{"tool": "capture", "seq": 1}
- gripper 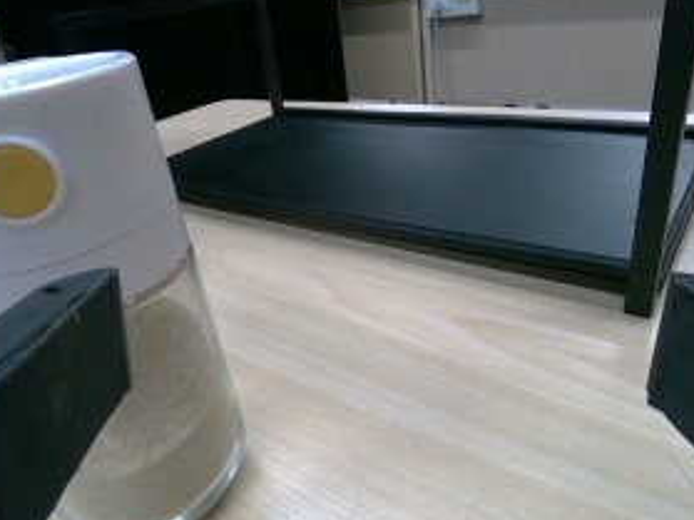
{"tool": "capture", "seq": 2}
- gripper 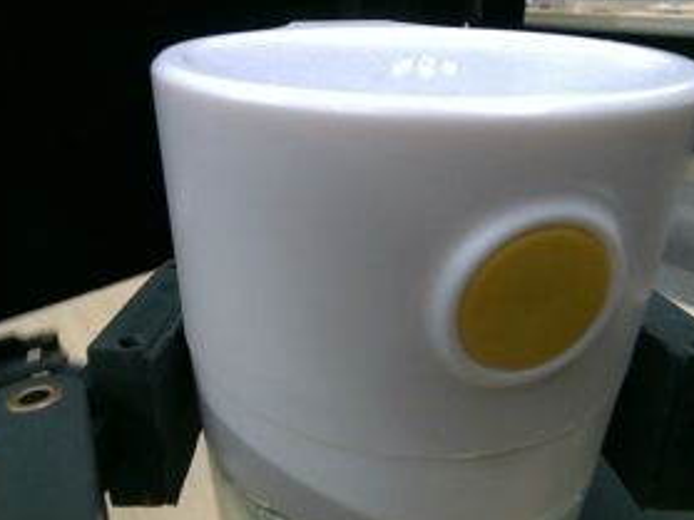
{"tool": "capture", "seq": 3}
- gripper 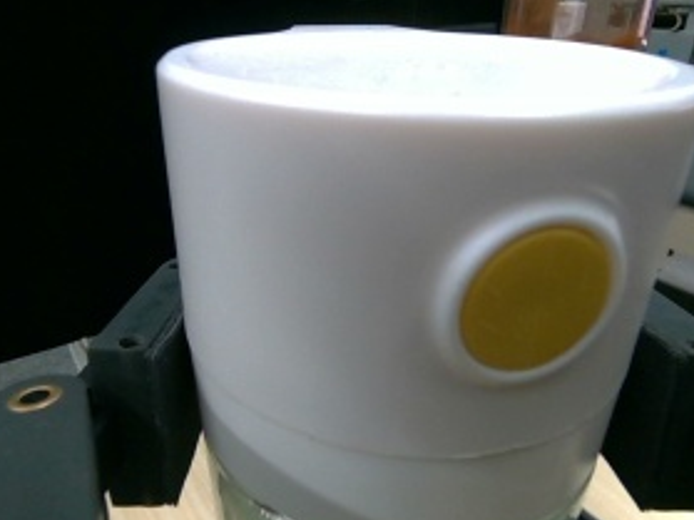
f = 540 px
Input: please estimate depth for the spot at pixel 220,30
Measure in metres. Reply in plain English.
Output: I'd say 1.388 m.
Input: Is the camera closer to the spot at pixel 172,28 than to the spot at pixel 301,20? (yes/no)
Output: yes
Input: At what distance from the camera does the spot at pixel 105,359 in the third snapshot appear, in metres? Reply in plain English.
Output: 0.072 m or so.
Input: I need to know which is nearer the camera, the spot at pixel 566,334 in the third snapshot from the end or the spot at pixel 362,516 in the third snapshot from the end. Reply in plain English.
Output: The spot at pixel 362,516 in the third snapshot from the end sits closer.
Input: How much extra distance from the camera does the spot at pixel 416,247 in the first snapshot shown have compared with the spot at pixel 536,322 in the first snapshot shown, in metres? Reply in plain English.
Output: That's about 0.062 m.
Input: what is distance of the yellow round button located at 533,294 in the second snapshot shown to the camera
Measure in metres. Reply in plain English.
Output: It's 0.054 m away.
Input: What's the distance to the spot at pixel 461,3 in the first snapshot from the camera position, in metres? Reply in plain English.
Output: Close to 1.136 m.
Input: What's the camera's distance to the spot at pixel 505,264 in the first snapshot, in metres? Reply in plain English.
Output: It's about 0.237 m away.
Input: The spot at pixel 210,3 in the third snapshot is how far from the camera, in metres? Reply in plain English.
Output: The camera is 1.345 m from the spot at pixel 210,3 in the third snapshot.
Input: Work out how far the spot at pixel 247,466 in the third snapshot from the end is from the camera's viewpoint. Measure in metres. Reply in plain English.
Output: 0.155 m from the camera.
